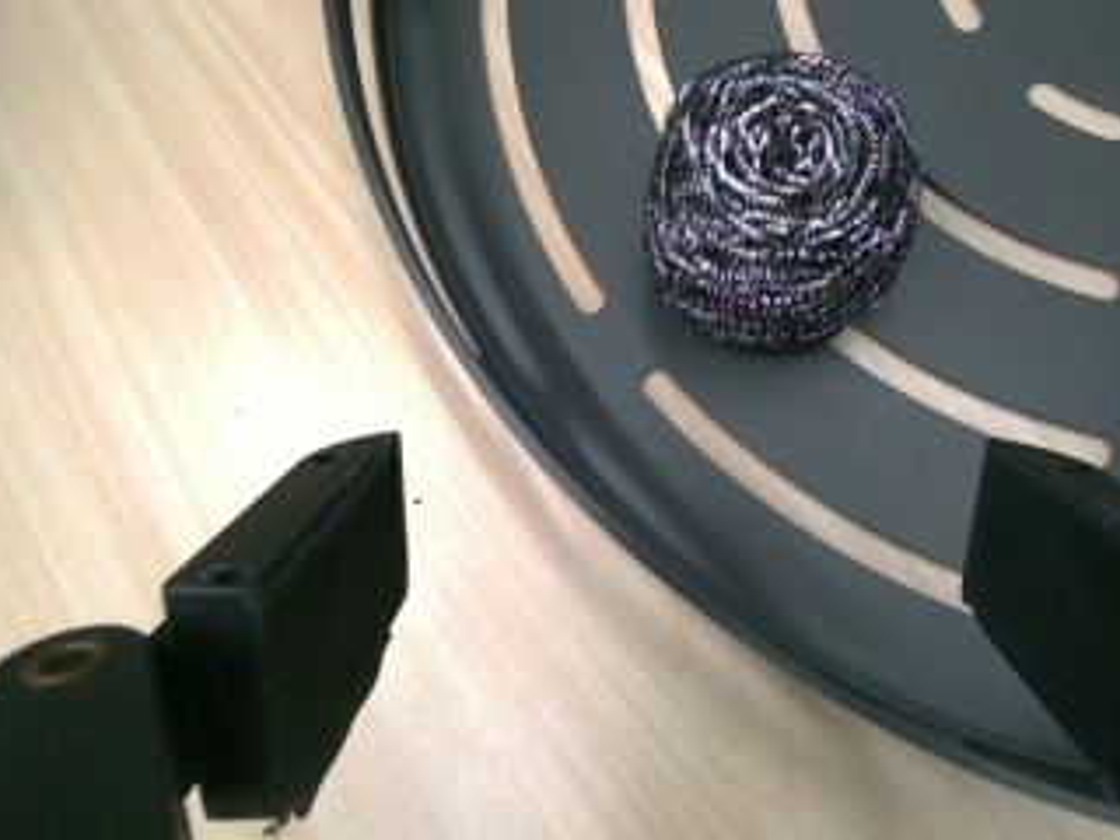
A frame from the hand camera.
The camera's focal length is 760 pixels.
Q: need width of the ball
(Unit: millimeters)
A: 56 mm
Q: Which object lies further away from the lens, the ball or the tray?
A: the tray
